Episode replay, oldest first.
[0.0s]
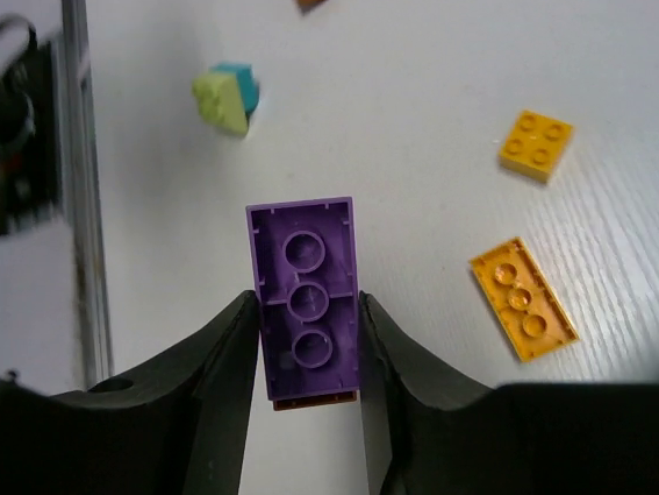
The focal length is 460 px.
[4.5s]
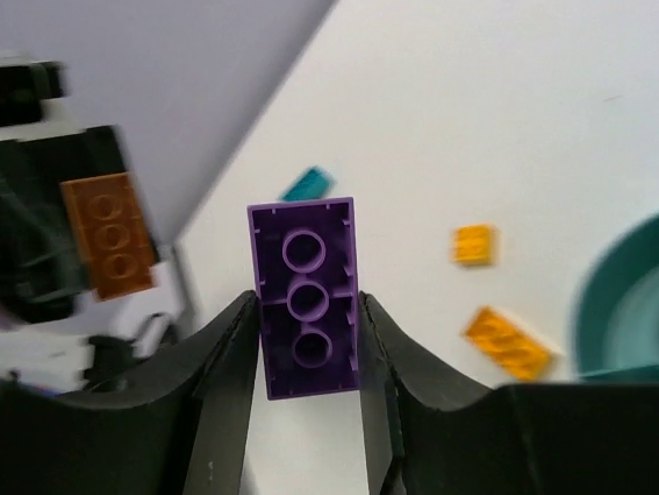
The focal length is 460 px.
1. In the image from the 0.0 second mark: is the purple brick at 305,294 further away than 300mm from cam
no
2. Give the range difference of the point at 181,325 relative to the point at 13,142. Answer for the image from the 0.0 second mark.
around -110mm
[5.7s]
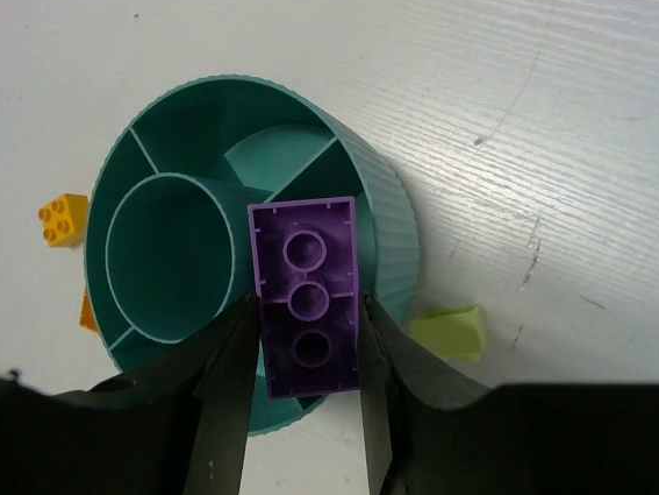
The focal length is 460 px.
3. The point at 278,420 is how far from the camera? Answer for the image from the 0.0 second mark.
around 320mm
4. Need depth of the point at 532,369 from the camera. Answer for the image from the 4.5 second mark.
around 328mm
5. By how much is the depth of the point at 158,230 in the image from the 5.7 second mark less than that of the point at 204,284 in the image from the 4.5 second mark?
542mm
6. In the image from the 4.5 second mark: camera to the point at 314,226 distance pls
around 141mm
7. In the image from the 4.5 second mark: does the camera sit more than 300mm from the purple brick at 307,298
no
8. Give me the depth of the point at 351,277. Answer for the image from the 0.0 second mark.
around 146mm
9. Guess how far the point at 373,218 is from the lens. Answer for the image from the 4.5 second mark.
around 518mm
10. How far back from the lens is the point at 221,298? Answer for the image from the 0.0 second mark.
around 361mm
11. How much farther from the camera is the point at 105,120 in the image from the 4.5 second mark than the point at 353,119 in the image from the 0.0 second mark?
391mm
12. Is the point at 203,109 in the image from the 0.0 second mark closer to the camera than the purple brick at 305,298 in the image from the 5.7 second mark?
no
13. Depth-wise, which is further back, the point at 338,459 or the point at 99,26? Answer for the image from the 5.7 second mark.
the point at 99,26
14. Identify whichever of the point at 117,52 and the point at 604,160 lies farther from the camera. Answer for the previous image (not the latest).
the point at 117,52
